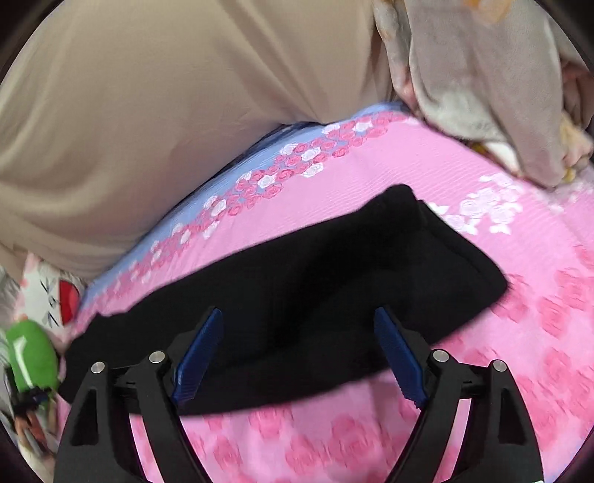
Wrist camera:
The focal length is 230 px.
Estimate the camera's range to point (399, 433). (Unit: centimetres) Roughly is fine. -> 10 centimetres.
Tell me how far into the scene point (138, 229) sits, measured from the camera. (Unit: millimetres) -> 518 millimetres.
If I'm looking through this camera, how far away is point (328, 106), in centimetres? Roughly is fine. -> 38 centimetres.
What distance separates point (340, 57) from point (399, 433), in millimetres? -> 500 millimetres.
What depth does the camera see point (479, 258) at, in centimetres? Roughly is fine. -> 13 centimetres.
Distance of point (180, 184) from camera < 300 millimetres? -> Nope.
